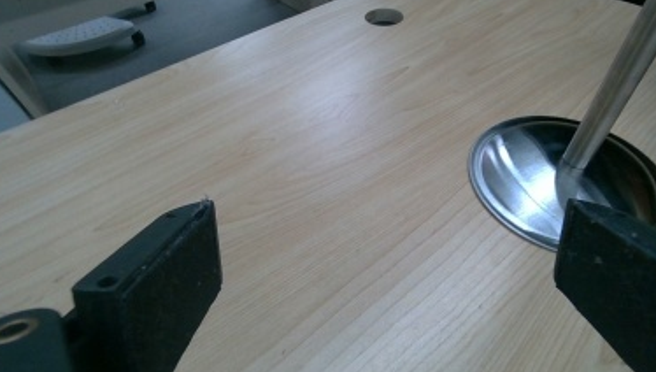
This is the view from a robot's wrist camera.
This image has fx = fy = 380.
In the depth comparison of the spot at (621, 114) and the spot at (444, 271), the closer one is the spot at (444, 271).
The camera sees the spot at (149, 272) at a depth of 66 mm.
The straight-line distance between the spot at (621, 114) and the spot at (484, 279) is 226 mm.
